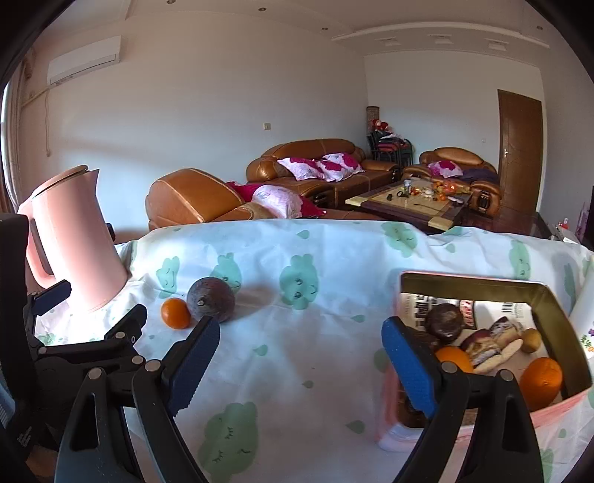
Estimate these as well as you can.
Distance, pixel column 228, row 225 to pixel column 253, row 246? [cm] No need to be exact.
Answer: 6 centimetres
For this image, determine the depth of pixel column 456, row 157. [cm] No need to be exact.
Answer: 277 centimetres
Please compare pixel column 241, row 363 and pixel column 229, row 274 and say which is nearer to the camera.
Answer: Pixel column 241, row 363
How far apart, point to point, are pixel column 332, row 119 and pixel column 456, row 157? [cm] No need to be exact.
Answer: 214 centimetres
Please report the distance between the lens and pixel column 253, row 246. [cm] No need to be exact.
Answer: 27 centimetres
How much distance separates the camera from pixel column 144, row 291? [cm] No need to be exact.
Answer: 27 centimetres
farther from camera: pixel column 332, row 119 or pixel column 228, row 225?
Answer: Pixel column 332, row 119
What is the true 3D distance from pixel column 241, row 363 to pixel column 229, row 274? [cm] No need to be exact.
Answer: 12 centimetres
